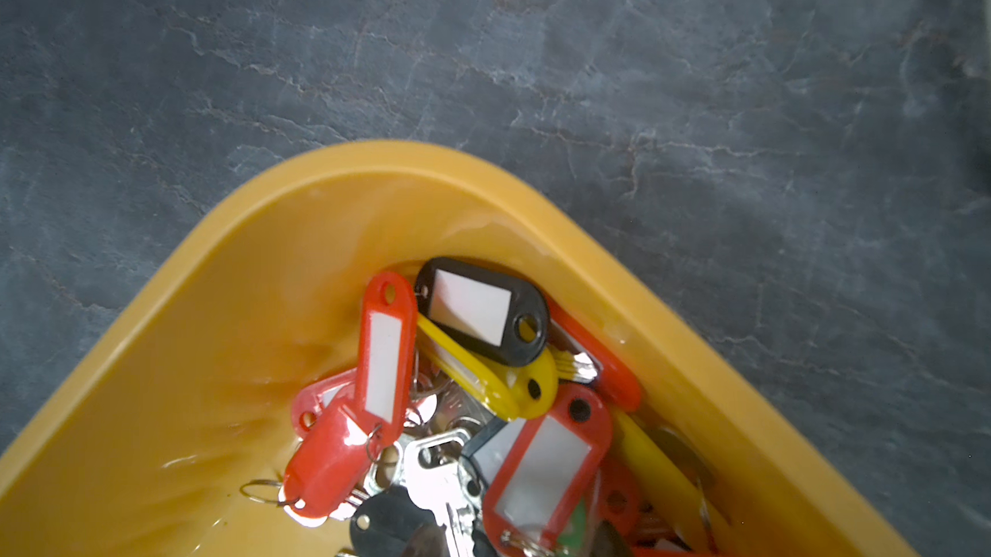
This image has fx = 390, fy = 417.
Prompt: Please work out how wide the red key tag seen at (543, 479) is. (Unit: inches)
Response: About 0.8 inches.

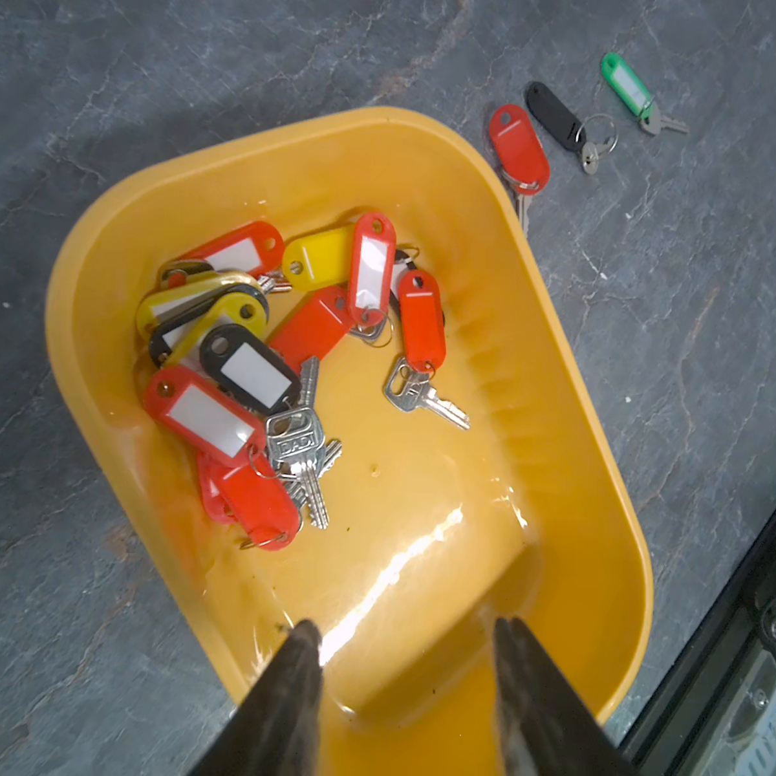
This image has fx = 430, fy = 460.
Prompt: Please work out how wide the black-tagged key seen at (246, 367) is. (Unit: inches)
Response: About 0.9 inches.

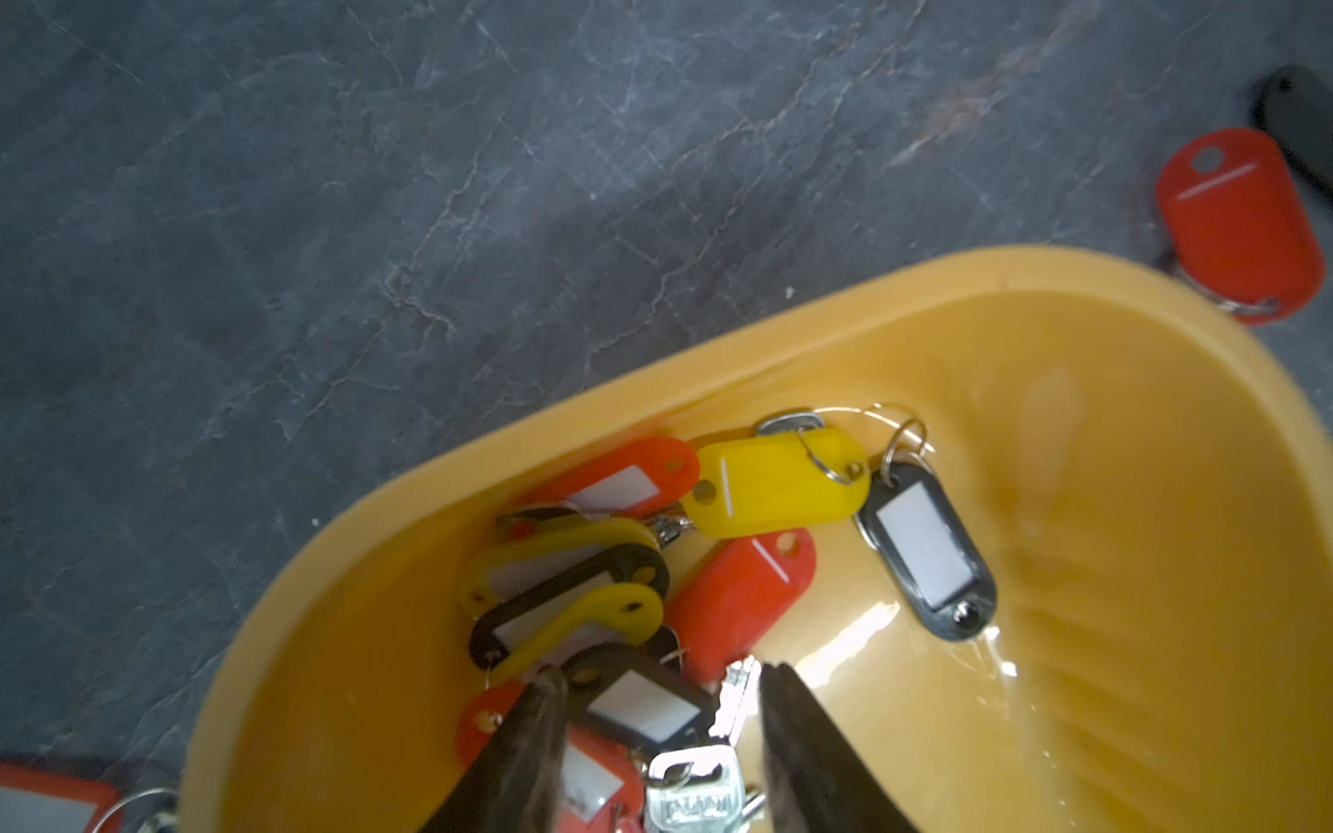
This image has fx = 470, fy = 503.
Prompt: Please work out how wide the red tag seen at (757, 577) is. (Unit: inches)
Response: About 0.9 inches.

